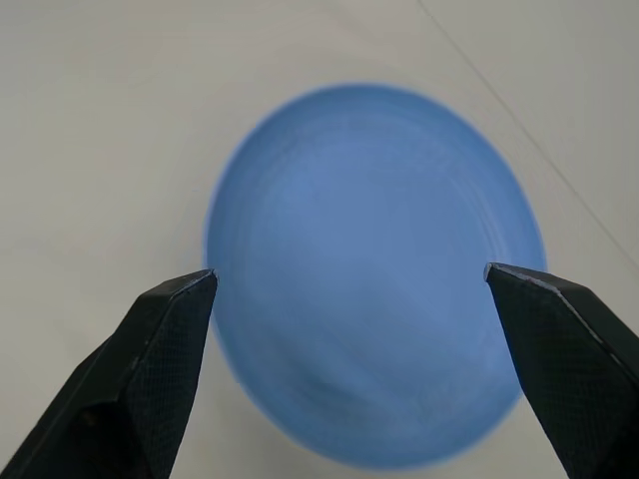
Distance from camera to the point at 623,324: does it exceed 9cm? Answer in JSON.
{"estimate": false}

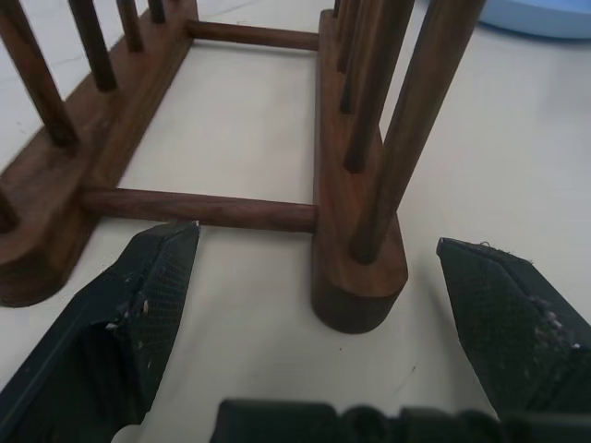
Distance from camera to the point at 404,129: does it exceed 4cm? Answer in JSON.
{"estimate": true}

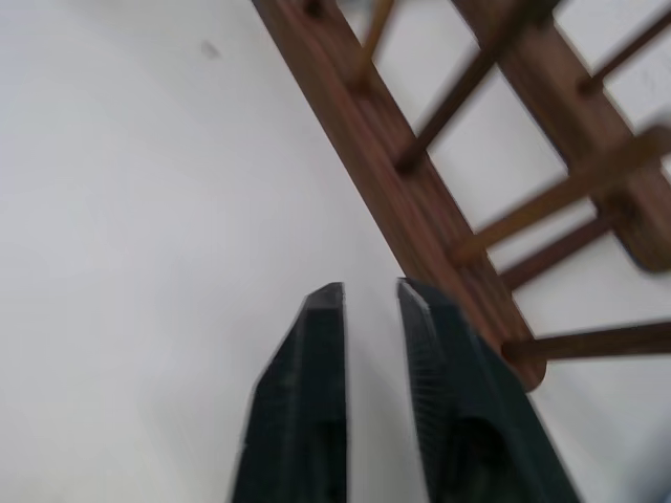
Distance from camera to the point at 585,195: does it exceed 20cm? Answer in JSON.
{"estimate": false}

